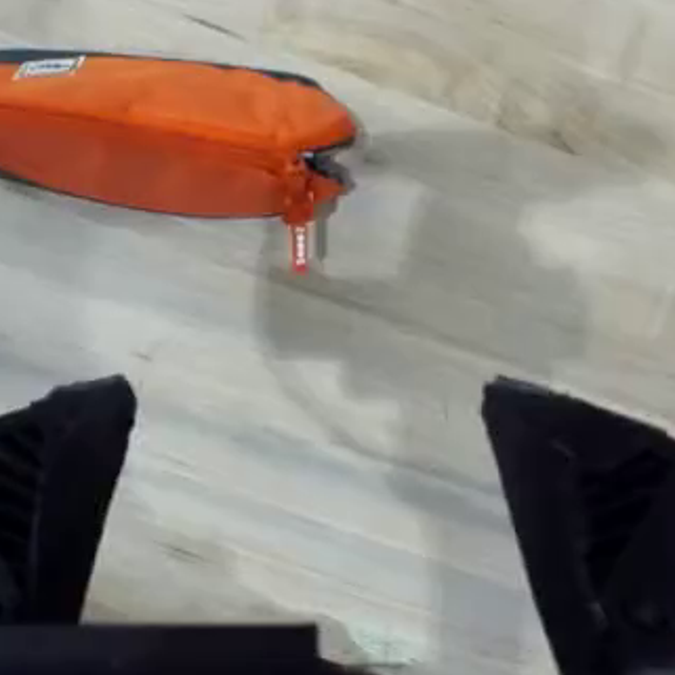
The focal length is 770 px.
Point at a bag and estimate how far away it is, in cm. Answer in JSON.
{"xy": [192, 137], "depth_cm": 38.7}
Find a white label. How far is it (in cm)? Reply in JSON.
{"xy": [47, 68], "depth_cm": 41.7}
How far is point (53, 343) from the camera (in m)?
0.51
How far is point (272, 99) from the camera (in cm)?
40.5
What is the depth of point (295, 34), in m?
0.46
